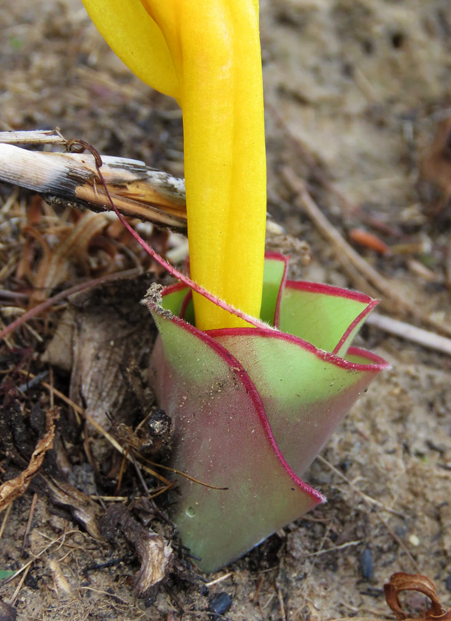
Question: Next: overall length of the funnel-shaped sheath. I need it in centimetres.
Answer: 4 cm

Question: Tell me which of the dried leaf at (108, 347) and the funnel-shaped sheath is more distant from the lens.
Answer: The dried leaf

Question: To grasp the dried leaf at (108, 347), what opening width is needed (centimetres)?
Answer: 1 cm

